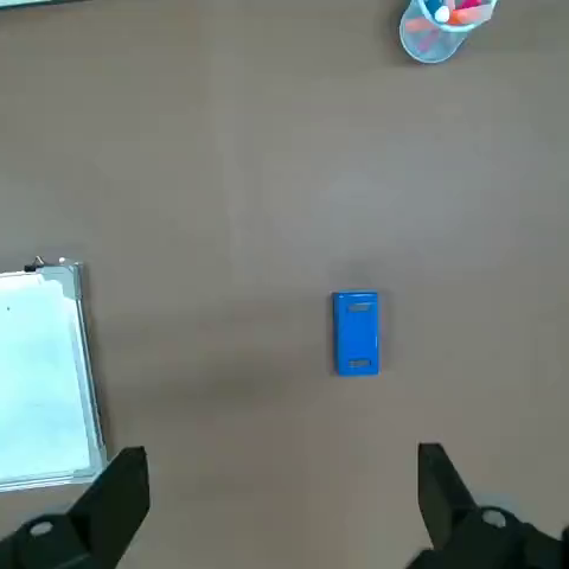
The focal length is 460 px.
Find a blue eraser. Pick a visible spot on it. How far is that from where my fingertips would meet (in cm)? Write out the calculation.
Where the fingertips would meet: pixel (287, 447), depth ≈ 15.6 cm
Blue eraser: pixel (356, 307), depth ≈ 58.8 cm
Ahead = object depth − fingertip depth = 58.8 − 15.6 = 43.2 cm
Right of the fingertips ≈ 6.5 cm
Down from the fingertips ≈ -2.8 cm
Straight-line distance = √(ahead² + right² + down²) = √(43.2² + 6.5² + (-2.8)²) = 43.8 cm
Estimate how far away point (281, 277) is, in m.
0.61
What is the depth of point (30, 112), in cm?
58.5
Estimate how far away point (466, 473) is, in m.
0.64
